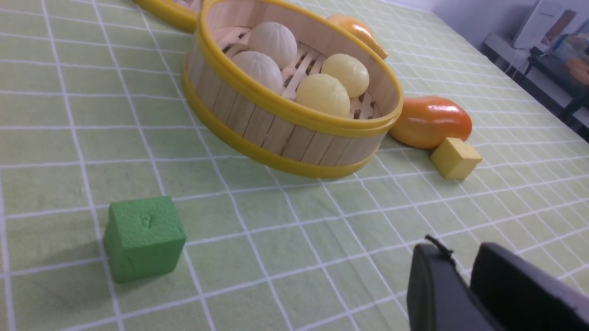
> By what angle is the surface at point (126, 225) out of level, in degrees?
0 degrees.
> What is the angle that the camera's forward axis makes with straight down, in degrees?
52 degrees.
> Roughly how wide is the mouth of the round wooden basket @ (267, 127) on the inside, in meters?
0.201 meters.
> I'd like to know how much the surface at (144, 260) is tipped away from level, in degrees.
87 degrees.
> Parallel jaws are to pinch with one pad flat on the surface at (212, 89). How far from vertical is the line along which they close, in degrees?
90 degrees.
